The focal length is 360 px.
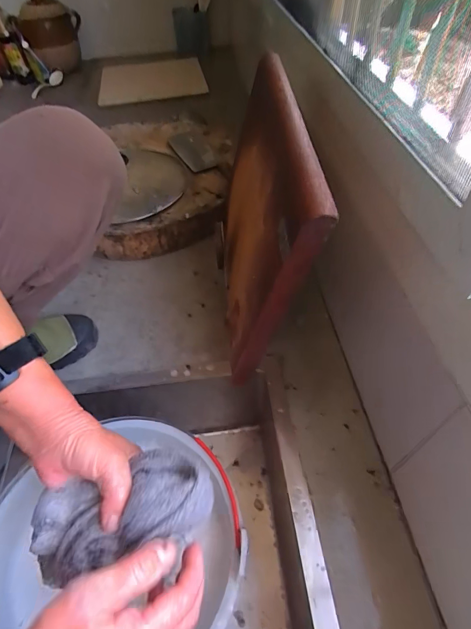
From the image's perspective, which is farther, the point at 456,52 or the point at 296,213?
the point at 456,52

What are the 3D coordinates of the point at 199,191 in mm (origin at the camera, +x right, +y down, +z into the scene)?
(-75, -259, 754)

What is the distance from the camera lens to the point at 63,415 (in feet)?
1.022

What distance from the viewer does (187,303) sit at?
641mm

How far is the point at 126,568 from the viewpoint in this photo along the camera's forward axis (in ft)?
0.789

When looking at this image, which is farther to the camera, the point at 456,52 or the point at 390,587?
the point at 456,52

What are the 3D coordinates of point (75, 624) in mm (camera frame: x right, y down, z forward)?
(-96, 187, 217)

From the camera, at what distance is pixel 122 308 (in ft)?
2.104

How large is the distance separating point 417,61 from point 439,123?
10.1cm

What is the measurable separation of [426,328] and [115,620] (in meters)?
0.330

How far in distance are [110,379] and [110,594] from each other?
348 mm

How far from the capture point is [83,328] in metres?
0.566

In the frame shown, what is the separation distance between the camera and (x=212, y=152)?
0.823 metres

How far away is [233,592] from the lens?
1.213ft

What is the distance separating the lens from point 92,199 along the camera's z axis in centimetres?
34.7

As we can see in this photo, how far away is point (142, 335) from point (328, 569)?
1.342 feet

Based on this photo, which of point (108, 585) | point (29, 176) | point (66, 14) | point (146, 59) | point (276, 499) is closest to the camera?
point (108, 585)

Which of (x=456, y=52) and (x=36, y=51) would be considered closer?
(x=456, y=52)

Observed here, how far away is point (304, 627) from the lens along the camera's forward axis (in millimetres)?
504

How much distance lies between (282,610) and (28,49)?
1.612 m

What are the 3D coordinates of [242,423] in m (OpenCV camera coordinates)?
(0.013, 0.208, 0.685)

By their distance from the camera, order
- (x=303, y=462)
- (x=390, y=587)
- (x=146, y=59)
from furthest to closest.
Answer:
(x=146, y=59), (x=303, y=462), (x=390, y=587)

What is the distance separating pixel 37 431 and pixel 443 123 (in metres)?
0.700
